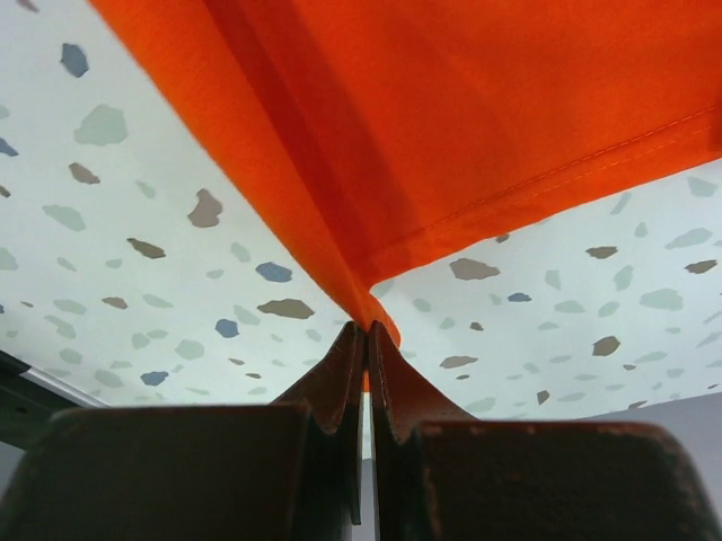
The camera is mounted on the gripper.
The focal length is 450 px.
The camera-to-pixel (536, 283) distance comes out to 20 centimetres.
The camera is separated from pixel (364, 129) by 14 centimetres.
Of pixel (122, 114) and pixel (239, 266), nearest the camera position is pixel (122, 114).
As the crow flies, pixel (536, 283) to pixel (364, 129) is 11 centimetres.
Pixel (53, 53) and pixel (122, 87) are 2 centimetres apart.
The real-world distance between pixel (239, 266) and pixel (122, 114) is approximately 7 centimetres.
